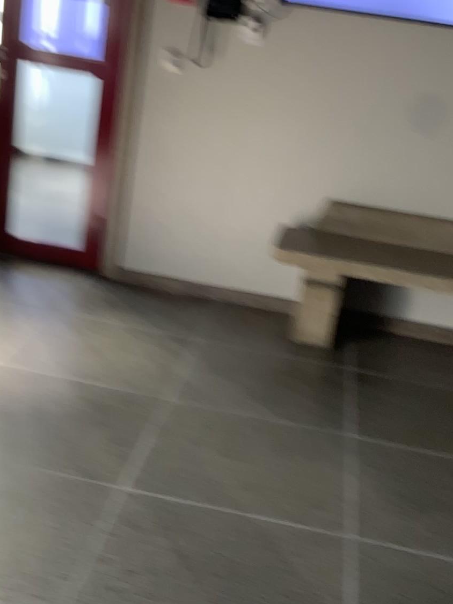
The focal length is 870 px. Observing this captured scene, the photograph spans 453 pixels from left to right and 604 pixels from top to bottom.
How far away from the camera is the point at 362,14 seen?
3.98 m

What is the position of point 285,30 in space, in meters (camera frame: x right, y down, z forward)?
(0.28, -1.28, 4.08)

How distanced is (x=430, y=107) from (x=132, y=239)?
161cm

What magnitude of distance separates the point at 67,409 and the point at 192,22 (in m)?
2.07

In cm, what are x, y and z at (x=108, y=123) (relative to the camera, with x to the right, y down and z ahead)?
(-60, -91, 436)

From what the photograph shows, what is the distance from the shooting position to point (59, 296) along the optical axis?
413cm

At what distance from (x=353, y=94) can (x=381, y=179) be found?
430 millimetres

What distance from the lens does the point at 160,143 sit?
434 centimetres

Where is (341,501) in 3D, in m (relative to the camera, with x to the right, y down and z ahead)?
(0.36, 0.63, 2.73)

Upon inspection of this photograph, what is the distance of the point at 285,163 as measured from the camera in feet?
14.0

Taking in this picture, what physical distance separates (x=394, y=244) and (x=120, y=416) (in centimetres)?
171

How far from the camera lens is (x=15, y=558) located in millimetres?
2210

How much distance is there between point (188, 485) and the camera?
268cm

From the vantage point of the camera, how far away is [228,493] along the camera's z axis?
267 cm

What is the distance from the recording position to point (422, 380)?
3.83 m

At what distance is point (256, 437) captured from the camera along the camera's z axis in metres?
3.06
